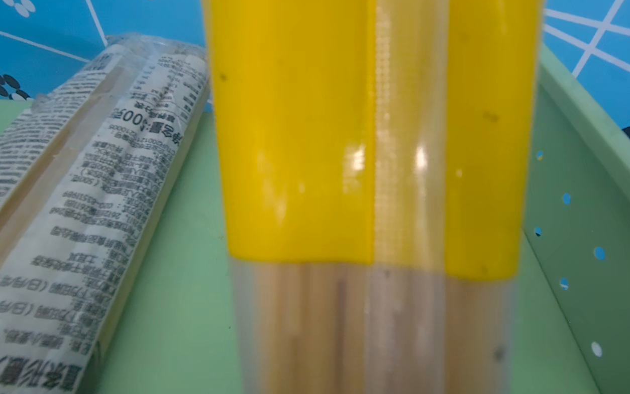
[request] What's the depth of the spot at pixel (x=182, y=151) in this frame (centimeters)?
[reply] roughly 20.6 centimeters
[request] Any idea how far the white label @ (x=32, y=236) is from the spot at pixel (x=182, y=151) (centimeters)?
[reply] roughly 7.8 centimeters
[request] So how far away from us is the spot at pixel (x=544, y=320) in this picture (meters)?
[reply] roughly 0.173 meters
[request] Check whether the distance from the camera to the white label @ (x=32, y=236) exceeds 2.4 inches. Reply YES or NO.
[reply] YES
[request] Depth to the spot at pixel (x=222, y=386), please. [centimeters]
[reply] roughly 14.9 centimeters
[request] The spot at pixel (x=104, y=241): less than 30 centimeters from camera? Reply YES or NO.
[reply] YES
